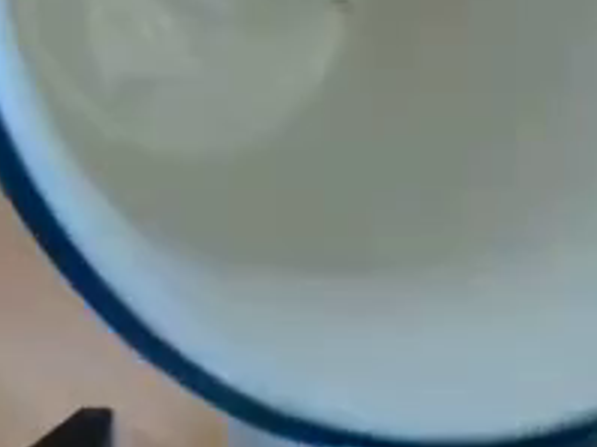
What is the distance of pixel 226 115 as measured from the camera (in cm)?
16.2

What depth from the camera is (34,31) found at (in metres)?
0.150

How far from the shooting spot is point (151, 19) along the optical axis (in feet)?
0.514

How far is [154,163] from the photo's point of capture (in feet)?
0.516

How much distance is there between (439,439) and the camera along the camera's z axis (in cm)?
7.3

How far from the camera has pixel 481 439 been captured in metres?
0.074

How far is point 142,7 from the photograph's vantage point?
0.156 meters

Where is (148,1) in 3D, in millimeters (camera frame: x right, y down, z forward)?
(-24, -35, 156)

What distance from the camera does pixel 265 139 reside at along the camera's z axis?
0.163 m

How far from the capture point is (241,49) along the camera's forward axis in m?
0.161
